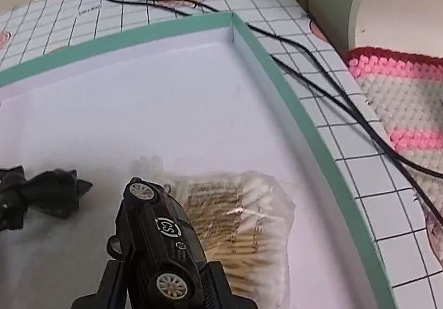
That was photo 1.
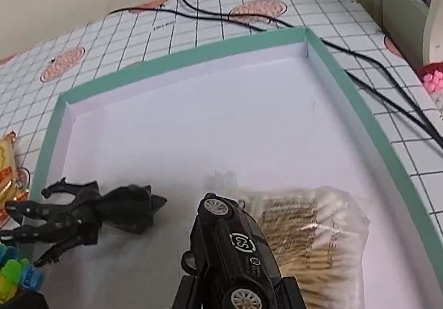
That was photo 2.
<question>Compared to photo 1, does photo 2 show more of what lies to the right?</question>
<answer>No</answer>
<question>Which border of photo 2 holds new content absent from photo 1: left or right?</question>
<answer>Left</answer>
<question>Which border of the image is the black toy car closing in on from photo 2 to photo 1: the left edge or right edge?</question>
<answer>Left edge</answer>
